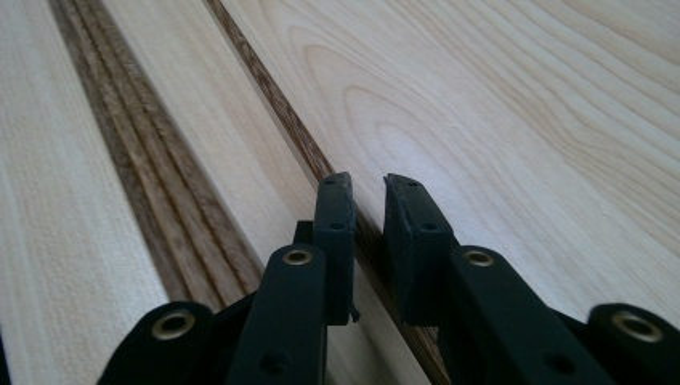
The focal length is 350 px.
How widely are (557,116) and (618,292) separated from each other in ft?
0.215

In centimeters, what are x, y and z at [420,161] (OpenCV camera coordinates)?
(2.9, -1.1, 12.5)

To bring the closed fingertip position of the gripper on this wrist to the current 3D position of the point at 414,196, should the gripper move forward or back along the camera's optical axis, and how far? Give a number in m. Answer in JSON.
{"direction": "back", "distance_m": 0.026}

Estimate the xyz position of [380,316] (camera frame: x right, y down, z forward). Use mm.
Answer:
(12, 37, 103)

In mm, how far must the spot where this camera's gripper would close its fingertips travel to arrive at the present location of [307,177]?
26

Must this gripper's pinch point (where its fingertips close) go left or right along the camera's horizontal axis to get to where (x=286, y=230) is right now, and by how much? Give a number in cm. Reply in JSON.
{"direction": "left", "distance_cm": 2.6}

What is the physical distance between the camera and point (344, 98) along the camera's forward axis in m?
0.139

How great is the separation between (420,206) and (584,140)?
0.086 m

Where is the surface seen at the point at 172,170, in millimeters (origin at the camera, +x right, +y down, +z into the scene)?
(-60, -8, 124)

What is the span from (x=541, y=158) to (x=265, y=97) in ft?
0.350

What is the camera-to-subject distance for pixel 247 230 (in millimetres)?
116

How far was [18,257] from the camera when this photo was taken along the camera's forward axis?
0.376ft

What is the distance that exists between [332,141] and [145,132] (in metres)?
0.071

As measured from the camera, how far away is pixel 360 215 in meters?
0.100

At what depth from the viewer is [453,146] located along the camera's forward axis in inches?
5.01

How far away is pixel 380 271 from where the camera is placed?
0.305 ft

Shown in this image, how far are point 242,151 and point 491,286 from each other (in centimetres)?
9.8

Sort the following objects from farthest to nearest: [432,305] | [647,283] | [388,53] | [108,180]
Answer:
1. [388,53]
2. [108,180]
3. [647,283]
4. [432,305]

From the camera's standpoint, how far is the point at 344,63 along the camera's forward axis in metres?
0.147

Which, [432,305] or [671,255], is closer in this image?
[432,305]

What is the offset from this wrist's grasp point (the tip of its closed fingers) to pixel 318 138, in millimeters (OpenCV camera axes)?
(-17, -27, 18)

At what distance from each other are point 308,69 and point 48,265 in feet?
0.382

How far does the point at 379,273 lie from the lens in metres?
0.093

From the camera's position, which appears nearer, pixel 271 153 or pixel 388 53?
pixel 271 153

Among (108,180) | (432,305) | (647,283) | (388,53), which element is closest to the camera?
(432,305)

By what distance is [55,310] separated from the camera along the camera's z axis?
0.350ft
